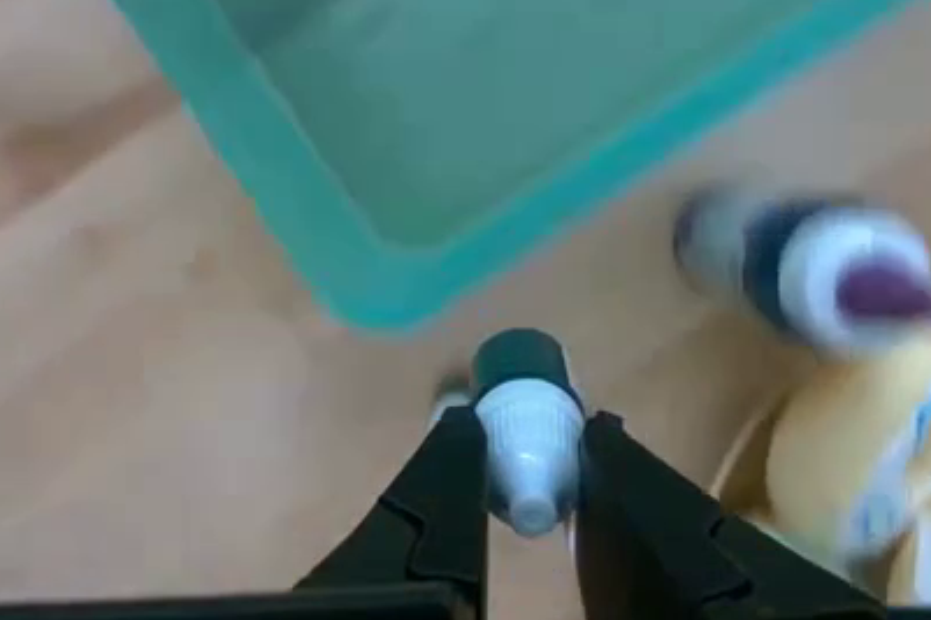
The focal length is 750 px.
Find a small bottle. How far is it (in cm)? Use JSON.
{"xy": [827, 261], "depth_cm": 15.3}
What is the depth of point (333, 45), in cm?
23.2
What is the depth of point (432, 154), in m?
0.24
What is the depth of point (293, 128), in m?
0.24
